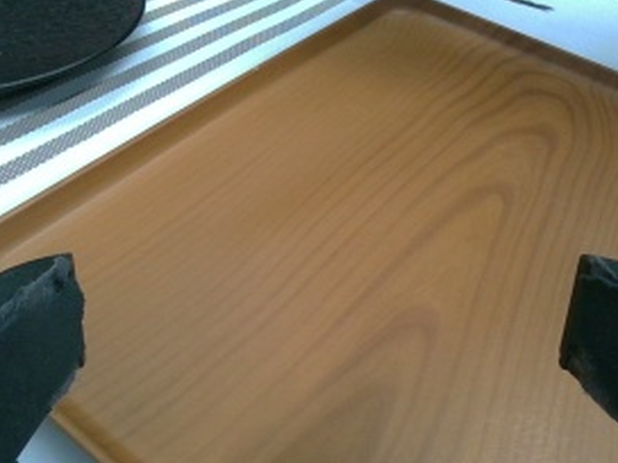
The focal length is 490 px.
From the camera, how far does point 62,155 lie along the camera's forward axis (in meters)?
0.221

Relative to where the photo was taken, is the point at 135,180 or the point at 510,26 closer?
the point at 135,180

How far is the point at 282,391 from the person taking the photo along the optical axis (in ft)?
0.526

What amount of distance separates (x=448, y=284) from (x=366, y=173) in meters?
0.070

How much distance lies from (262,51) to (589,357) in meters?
0.280

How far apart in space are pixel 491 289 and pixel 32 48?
26.3 cm

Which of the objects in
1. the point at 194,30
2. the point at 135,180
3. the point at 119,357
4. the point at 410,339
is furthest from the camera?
the point at 194,30

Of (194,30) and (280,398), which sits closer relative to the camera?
(280,398)

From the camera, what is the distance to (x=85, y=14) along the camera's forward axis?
0.288 m

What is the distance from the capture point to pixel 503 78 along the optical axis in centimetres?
33.7

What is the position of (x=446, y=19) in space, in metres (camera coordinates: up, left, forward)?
(0.161, -0.104, 0.383)

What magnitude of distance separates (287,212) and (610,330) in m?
0.150

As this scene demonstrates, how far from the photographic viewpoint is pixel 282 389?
0.161 m

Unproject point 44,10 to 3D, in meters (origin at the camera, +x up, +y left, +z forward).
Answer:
(0.135, 0.161, 0.290)

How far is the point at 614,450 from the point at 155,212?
188 mm

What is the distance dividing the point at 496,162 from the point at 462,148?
0.019 meters

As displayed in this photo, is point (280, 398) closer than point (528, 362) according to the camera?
Yes

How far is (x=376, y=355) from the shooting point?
17.6 centimetres

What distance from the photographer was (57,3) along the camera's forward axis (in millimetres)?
295

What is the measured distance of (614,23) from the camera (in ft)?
1.449

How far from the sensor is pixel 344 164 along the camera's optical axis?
0.807 feet

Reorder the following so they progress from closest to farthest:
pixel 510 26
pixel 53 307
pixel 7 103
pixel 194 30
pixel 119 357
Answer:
pixel 53 307, pixel 119 357, pixel 7 103, pixel 194 30, pixel 510 26

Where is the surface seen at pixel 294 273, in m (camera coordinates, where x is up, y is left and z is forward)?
(-0.017, 0.006, 0.194)
